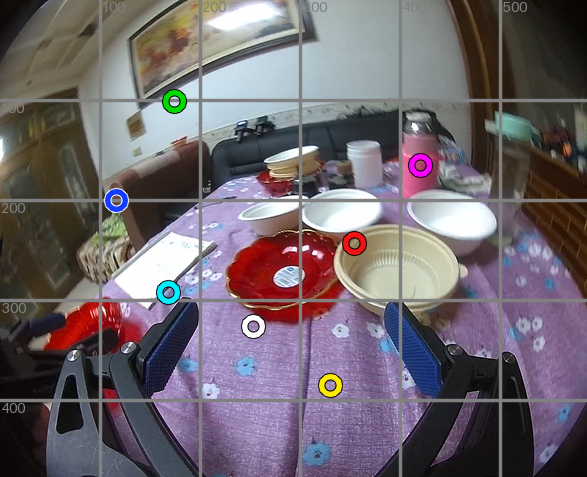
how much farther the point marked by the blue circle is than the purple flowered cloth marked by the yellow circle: 925mm
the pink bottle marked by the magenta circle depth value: 357mm
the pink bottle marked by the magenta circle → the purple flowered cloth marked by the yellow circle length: 388mm
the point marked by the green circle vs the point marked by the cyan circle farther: the point marked by the green circle
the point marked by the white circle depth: 262mm
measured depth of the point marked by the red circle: 289mm
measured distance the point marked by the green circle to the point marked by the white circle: 2250mm
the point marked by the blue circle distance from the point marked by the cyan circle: 1206mm
